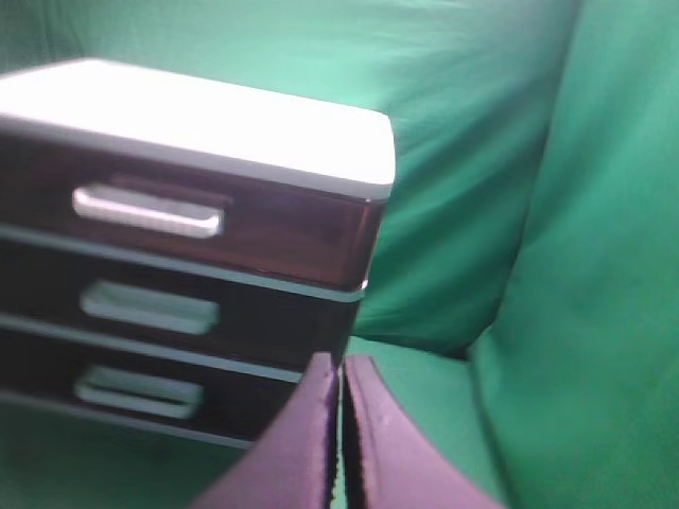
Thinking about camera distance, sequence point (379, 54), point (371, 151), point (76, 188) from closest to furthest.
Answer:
point (76, 188)
point (371, 151)
point (379, 54)

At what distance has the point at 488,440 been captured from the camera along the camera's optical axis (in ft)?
1.92

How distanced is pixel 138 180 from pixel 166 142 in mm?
39

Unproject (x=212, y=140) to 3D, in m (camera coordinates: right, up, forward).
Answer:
(-0.095, 0.070, 0.384)

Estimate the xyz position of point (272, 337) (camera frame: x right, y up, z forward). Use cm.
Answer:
(-5.8, -8.5, 43.1)

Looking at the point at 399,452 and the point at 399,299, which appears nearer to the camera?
the point at 399,452

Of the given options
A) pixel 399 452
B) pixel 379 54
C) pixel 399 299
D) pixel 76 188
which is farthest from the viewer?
pixel 399 299

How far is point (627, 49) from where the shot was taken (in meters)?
0.47

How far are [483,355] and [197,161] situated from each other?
47.1 cm

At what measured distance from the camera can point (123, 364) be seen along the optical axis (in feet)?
1.50

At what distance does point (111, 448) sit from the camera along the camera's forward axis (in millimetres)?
465

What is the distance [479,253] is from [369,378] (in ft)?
1.91

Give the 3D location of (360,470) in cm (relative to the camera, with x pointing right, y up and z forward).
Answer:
(0.3, -3.6, 8.0)

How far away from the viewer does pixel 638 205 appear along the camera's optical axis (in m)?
0.43

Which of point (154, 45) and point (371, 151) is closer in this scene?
point (371, 151)

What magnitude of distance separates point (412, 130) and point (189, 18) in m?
0.26

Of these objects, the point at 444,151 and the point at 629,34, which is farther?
the point at 444,151

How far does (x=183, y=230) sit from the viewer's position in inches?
15.01

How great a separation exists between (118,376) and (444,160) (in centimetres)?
40.6

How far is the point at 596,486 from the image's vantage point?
419 mm

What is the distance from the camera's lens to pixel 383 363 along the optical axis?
66.4cm

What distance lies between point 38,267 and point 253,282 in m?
0.17

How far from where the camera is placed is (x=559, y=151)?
0.56 metres
